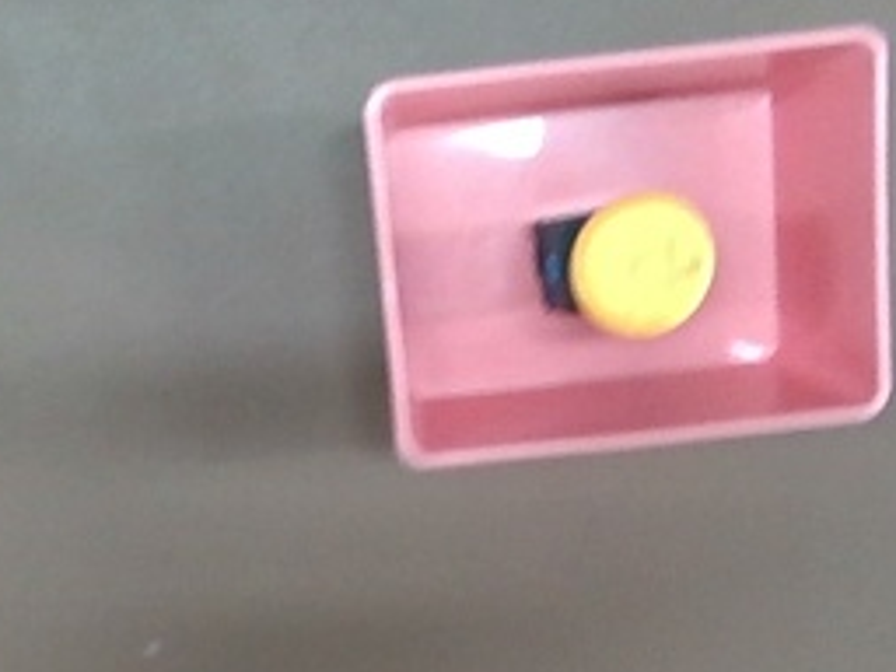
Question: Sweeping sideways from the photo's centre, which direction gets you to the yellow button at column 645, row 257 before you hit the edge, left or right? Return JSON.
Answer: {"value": "right"}

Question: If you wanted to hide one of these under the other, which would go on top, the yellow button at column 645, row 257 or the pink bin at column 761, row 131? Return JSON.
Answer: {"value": "the pink bin"}

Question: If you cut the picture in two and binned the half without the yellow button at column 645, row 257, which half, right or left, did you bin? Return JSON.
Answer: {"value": "left"}

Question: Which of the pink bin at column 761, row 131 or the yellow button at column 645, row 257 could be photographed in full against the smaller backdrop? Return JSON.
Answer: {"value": "the yellow button"}

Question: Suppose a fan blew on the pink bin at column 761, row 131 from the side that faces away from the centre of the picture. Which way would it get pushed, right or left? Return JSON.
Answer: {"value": "left"}

